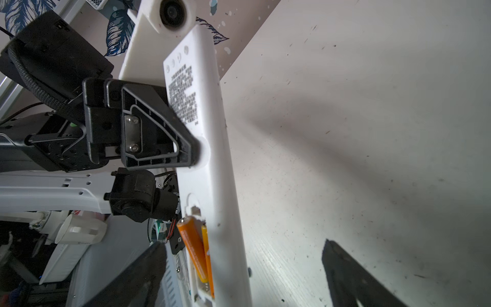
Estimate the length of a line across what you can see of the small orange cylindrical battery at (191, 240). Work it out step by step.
True size ≈ 4.3 cm
Opposite edges: (183, 218), (207, 282)
Apparent size = √((207 - 183)² + (282 - 218)²) = 68 px
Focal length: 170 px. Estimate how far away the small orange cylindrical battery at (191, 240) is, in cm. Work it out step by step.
Depth = focal length × true size / apparent size = 170 × 4.3 / 68 = 10.8 cm
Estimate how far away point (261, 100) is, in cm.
41.8
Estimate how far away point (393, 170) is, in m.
0.21
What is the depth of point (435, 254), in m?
0.17
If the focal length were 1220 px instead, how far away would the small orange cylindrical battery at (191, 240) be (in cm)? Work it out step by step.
Depth = focal length × true size / apparent size = 1220 × 4.3 / 68 = 77.1 cm
